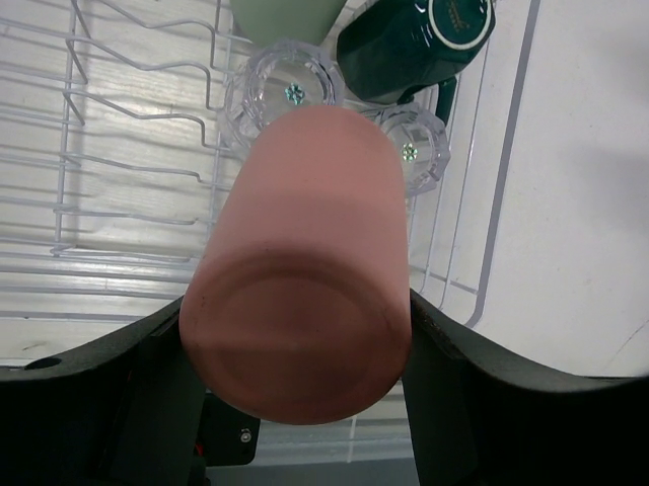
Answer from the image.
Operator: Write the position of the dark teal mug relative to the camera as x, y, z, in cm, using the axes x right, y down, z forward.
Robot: 5.2, -13.0, 26.0
